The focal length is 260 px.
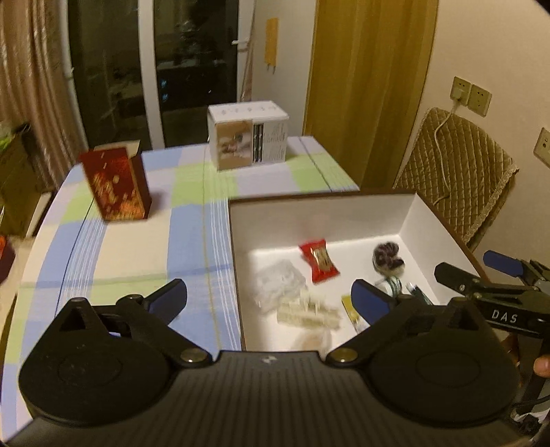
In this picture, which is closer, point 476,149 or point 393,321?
point 393,321

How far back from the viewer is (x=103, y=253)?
1.338ft

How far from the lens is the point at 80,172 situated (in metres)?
0.60

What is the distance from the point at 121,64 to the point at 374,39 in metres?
1.51

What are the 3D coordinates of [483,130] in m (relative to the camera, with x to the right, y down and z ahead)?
(0.664, -0.287, 0.563)

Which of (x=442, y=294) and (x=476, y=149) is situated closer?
(x=442, y=294)

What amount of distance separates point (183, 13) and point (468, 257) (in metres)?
1.78

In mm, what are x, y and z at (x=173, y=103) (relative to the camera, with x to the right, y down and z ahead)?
(-664, -801, 1525)

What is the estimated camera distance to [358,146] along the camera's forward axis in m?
0.90

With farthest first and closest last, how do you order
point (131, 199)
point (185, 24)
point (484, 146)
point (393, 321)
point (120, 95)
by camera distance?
point (120, 95)
point (185, 24)
point (484, 146)
point (131, 199)
point (393, 321)

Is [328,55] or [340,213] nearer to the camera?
[340,213]

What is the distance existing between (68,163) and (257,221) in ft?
5.07

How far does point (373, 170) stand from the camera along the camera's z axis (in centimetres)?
100.4

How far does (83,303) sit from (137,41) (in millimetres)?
1775

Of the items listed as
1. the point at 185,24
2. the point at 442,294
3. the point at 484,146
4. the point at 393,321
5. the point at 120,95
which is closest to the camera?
the point at 393,321

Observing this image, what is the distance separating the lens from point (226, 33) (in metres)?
1.30

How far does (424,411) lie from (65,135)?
1795 millimetres

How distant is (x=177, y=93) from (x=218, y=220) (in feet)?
4.63

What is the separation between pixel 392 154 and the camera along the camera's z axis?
3.203 ft

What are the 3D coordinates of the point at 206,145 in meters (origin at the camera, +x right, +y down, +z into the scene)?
(-0.192, -0.226, 0.726)

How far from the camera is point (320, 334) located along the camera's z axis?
33.3cm

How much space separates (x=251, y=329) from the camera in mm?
336

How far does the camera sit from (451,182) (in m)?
0.70
